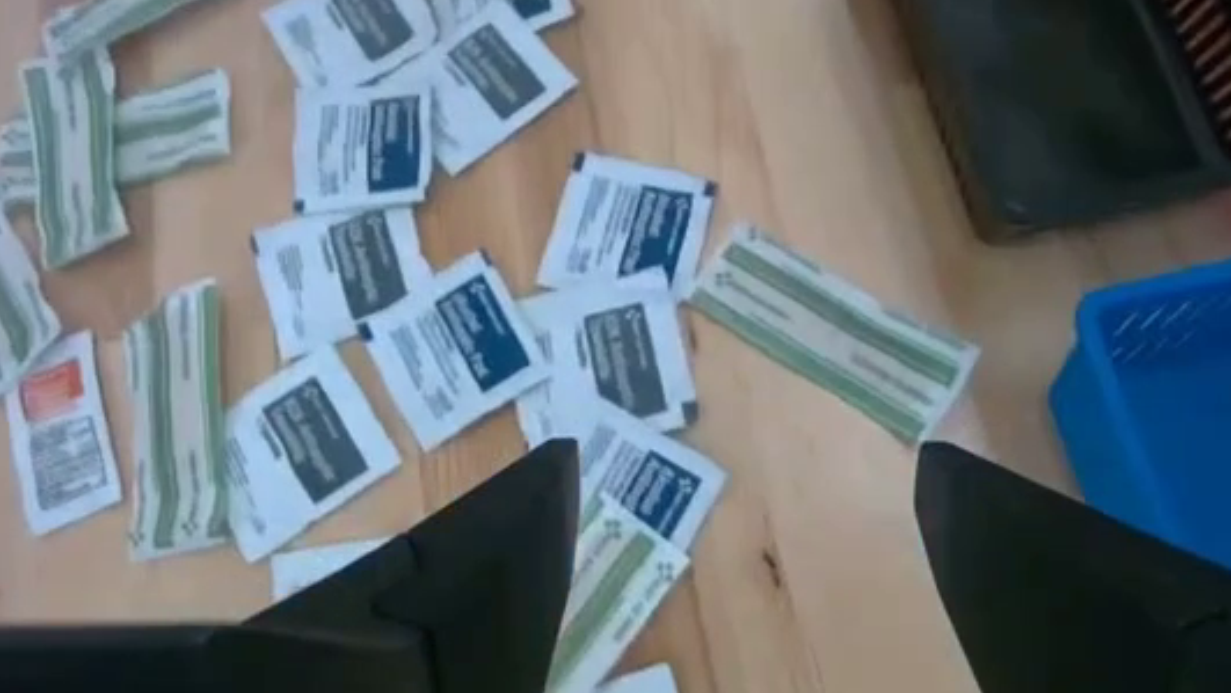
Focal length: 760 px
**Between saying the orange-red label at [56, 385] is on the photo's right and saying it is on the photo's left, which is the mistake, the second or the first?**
the first

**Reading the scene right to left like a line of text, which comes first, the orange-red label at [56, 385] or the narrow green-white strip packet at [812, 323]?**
the narrow green-white strip packet

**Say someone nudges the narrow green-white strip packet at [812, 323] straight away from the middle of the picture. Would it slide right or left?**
right

